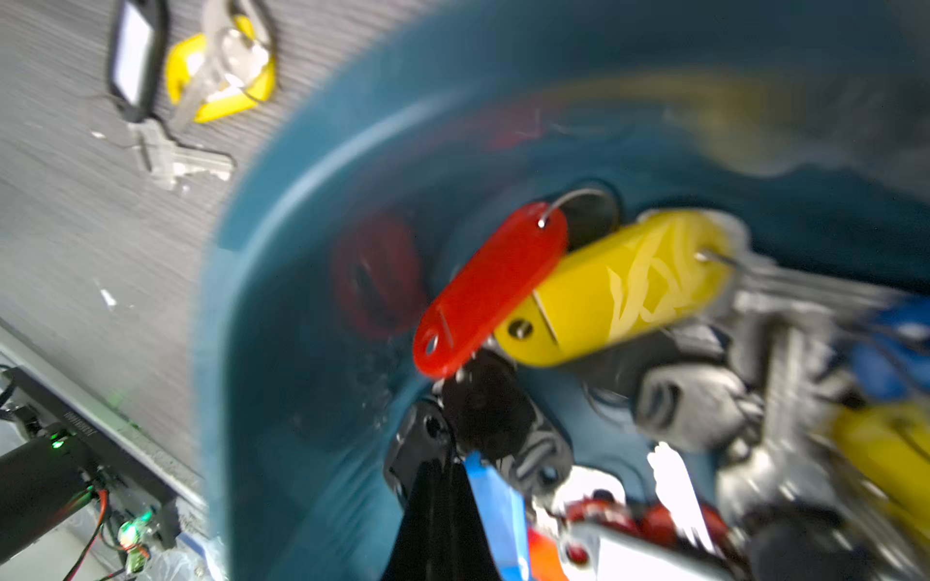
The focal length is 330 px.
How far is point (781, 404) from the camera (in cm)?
7.3
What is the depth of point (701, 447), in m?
0.083
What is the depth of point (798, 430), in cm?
7.2
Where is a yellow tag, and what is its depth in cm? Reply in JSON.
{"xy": [634, 281], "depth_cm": 6.7}
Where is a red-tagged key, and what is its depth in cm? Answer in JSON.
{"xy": [518, 245], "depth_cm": 7.4}
